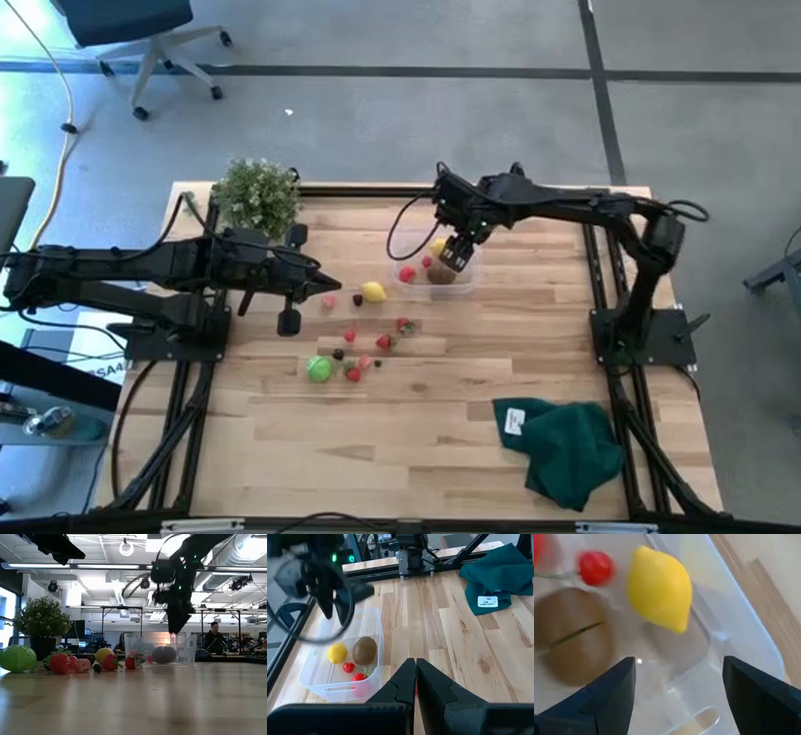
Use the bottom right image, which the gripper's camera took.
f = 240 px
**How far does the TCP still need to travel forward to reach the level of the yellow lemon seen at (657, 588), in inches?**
The yellow lemon seen at (657, 588): 2.0 inches.

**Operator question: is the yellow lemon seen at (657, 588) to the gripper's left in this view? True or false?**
True.

